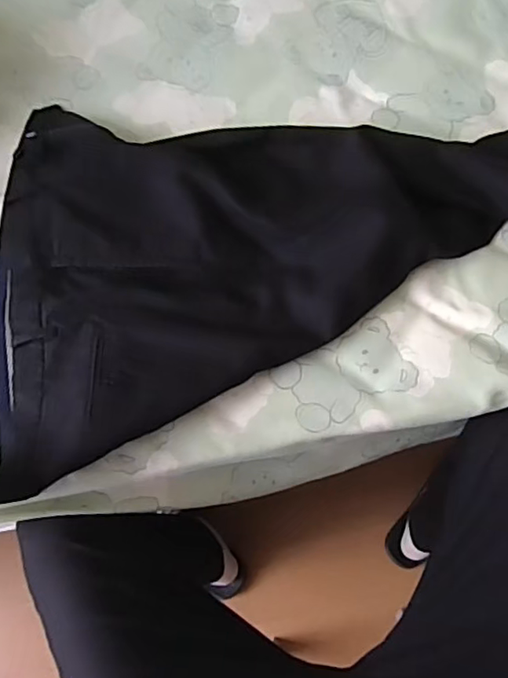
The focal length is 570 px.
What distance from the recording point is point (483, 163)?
2.044ft

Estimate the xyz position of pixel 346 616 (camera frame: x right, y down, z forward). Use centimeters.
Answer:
(17.2, 51.7, 101.0)

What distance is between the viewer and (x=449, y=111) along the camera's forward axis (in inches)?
27.49

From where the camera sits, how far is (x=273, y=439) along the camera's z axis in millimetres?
582

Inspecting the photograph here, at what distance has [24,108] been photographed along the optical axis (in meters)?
0.761

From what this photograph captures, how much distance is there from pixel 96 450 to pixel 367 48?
58.4 centimetres

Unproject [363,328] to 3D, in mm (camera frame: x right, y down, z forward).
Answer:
(116, -10, 599)

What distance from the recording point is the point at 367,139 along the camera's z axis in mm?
616

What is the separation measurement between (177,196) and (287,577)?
2.432 feet

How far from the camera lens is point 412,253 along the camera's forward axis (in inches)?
23.51

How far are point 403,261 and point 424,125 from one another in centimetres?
20.7

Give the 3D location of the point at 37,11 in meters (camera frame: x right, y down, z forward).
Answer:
(-0.274, -0.417, 0.816)

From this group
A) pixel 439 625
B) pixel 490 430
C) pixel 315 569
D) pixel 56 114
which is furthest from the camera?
pixel 315 569

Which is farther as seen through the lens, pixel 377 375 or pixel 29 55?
pixel 29 55

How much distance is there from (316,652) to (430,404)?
67.2cm

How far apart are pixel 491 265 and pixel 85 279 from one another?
0.441 metres

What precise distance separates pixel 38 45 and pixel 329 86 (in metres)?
0.374

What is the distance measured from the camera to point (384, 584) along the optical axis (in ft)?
3.294

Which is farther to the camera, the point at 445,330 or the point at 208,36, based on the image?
the point at 208,36

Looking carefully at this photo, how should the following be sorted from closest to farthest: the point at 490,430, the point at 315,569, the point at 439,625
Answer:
1. the point at 439,625
2. the point at 490,430
3. the point at 315,569

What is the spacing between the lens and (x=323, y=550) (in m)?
1.046

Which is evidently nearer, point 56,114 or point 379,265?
point 379,265

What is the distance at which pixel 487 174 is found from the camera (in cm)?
61.8
